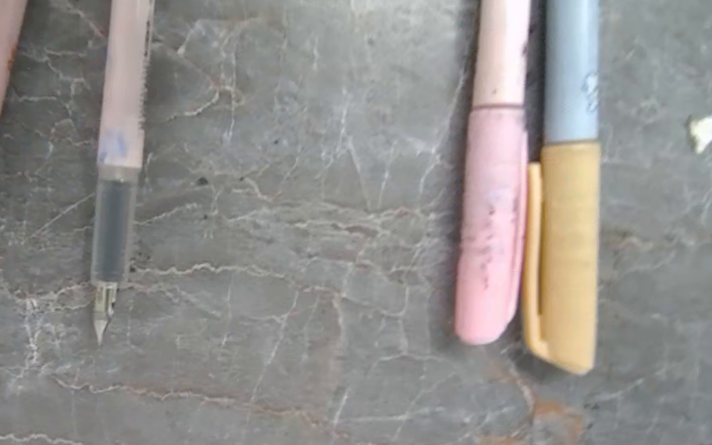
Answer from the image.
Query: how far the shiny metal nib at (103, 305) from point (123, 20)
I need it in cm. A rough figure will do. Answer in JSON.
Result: {"estimate_cm": 7}
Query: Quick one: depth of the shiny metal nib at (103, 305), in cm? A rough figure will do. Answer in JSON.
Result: {"estimate_cm": 14}
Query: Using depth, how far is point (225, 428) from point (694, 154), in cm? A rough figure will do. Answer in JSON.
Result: {"estimate_cm": 15}
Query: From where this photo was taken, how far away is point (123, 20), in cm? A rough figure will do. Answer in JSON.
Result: {"estimate_cm": 14}
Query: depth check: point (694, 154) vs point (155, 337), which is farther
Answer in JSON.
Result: {"estimate": "point (694, 154)"}
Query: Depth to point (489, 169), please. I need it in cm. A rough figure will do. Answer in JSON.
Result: {"estimate_cm": 16}
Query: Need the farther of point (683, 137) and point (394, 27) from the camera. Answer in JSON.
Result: {"estimate": "point (683, 137)"}
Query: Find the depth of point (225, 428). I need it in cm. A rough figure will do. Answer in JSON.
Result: {"estimate_cm": 16}
